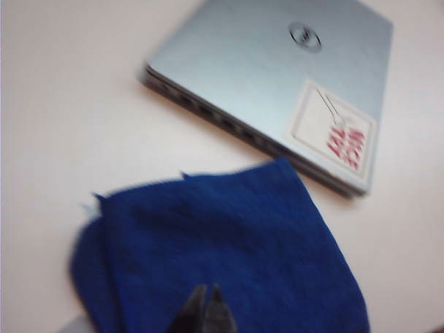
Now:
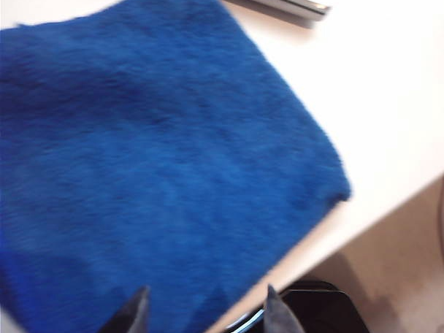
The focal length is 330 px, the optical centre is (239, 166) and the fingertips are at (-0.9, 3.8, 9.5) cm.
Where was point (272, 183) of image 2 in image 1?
[315, 312]
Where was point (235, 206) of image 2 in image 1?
[286, 323]
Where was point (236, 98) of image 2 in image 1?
[301, 245]
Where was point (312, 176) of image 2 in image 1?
[343, 313]
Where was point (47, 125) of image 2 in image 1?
[185, 240]
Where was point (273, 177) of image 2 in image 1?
[316, 308]
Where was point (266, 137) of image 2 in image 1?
[315, 277]
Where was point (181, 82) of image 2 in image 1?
[270, 228]
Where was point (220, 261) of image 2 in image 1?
out of view
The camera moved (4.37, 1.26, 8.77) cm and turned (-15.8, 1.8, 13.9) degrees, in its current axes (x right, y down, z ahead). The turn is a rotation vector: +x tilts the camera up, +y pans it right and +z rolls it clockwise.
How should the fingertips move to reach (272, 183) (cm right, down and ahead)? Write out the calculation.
In image 1: (315, 312)
Lens distortion: small
Without the rotation = (315, 312) rotated by (15.8, -1.8, -13.9) degrees = (319, 194)
Parallax in x = 319 - 272 = 47 px
Pixels from centre = 319 - 239 = 80 px
Depth = (focal length × move right - pixels from centre × move ahead) / parallax = (330 × 4.37 - 80 × 8.77) / 47 = (1442.1 - 701.6) / 47 = 740.5 / 47 = 15.8 cm
Right of the camera = (x - centre x) × depth / focal length = (272 - 239) × 15.8 / 330 = 1.6 cm
Down from the camera = (y - centre y) × depth / focal length = (183 - 166) × 15.8 / 330 = 0.8 cm
From the fingertips = (right, down, depth) - fingertips = (1.6, 0.8, 15.8) - (-0.9, 3.8, 9.5) = (2.5, -3.0, 6.3) cm
Would closing now pinch that exact spot? no
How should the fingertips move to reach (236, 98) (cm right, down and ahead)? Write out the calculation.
In image 1: (301, 245)
Lens distortion: small
Without the rotation = (301, 245) rotated by (15.8, -1.8, -13.9) degrees = (295, 138)
Parallax in x = 295 - 236 = 59 px
Pixels from centre = 295 - 239 = 56 px
Depth = (focal length × move right - pixels from centre × move ahead) / parallax = (330 × 4.37 - 56 × 8.77) / 59 = (1442.1 - 491.12) / 59 = 950.98 / 59 = 16.1 cm
Right of the camera = (x - centre x) × depth / focal length = (236 - 239) × 16.1 / 330 = -0.1 cm
Down from the camera = (y - centre y) × depth / focal length = (98 - 166) × 16.1 / 330 = -3.3 cm
From the fingertips = (right, down, depth) - fingertips = (-0.1, -3.3, 16.1) - (-0.9, 3.8, 9.5) = (0.8, -7.1, 6.6) cm
Would closing now pinch that exact spot? no
